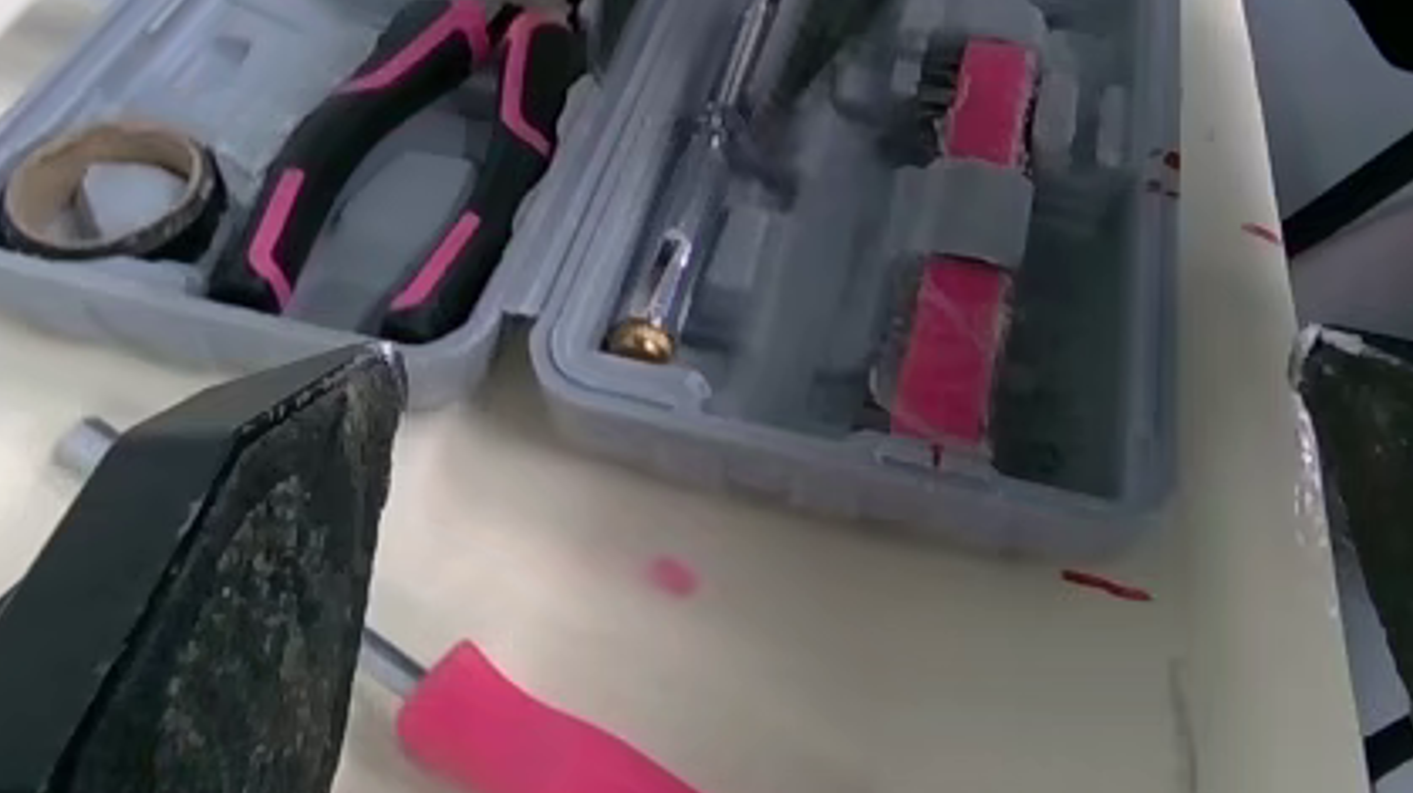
- How far from the camera would you say the tape roll is?
- roughly 26.0 cm
- Give me the width of the tape roll, please.
- roughly 4.2 cm
- Work out how far the tool case is from the camera's viewpoint.
- roughly 31.0 cm
- Work out how far the tool case located at [224, 38] is from the tape roll located at [42, 217].
- roughly 6.8 cm
